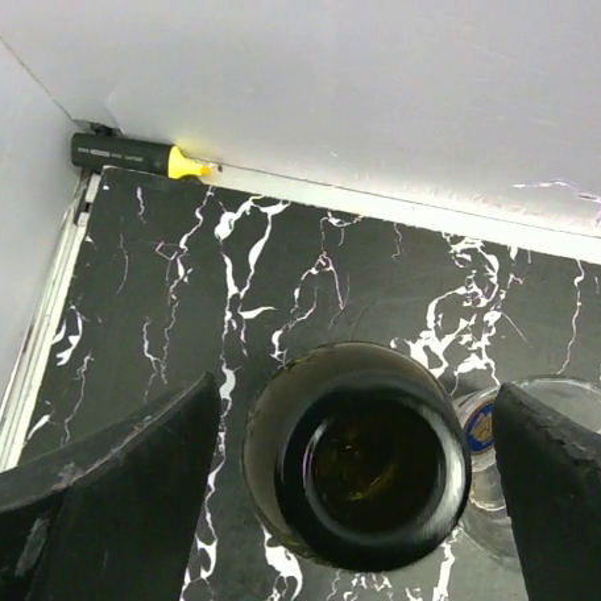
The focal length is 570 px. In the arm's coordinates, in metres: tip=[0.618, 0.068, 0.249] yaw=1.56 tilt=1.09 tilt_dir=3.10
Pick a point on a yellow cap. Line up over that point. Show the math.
Yellow cap: at (182, 165)
Where the gripper would land: (336, 422)
Gap right in the image: about -0.109 m
Gap up in the image: about 0.177 m
Image right, in the arm's axes = (cos(yaw), sin(yaw)) = (cos(1.56), sin(1.56)) = (0.011, 1.000)
Image up, in the arm's axes = (-sin(yaw), cos(yaw)) = (-1.000, 0.011)
Move = gap right * image right + gap up * image up = -0.109 * (0.011, 1.000) + 0.177 * (-1.000, 0.011) = (-0.178, -0.107) m
Goal = tip + move = (0.618, 0.068) + (-0.178, -0.107) = (0.440, -0.039) m
Distance to move = sqrt((-0.178)^2 + (-0.107)^2) = 0.208 m
Lined up to begin with (within 0.02 m)? 0.208 >= 0.02, so no
